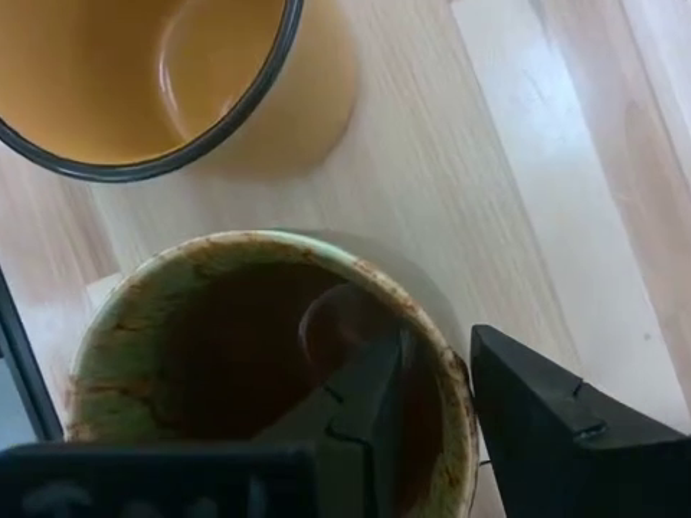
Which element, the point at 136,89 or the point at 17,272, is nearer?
the point at 136,89

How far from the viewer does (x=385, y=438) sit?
7.2cm

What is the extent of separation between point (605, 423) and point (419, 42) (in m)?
0.19

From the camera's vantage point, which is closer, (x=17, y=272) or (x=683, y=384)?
(x=683, y=384)

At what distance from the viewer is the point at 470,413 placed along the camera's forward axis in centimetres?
9.5

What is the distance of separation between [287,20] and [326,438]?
10.5 cm

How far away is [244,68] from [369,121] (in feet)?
0.21

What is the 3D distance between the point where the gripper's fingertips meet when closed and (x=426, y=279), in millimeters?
100

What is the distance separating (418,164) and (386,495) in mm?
154

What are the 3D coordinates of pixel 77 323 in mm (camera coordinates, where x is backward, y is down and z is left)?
(-303, 40, 165)

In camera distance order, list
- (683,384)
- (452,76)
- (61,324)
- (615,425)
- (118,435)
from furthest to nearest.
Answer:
(61,324), (683,384), (452,76), (118,435), (615,425)

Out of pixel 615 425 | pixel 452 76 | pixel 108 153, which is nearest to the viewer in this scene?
pixel 615 425

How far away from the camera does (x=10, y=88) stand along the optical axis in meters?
0.15

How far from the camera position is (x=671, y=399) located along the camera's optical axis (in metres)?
0.23

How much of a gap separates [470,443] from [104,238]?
0.27 metres

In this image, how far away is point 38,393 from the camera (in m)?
0.31

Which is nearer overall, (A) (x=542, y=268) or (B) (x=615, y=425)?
(B) (x=615, y=425)

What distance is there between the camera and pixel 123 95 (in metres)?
0.20

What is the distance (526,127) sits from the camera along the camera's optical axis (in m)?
0.24

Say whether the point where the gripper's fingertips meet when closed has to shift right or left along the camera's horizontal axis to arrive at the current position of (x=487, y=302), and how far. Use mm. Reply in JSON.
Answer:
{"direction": "right", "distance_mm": 41}

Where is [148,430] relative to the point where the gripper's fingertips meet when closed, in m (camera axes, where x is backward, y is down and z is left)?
(-0.028, 0.029, 0.076)

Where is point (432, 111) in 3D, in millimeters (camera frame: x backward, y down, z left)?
(-203, -65, -39)

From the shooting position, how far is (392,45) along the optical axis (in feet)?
0.68

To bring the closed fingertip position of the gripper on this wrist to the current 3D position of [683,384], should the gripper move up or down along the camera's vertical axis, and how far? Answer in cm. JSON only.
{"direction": "down", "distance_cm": 4.7}

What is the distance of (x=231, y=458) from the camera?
36mm

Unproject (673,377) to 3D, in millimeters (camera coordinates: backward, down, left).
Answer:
(-226, 62, -170)

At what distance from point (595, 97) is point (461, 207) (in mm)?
101
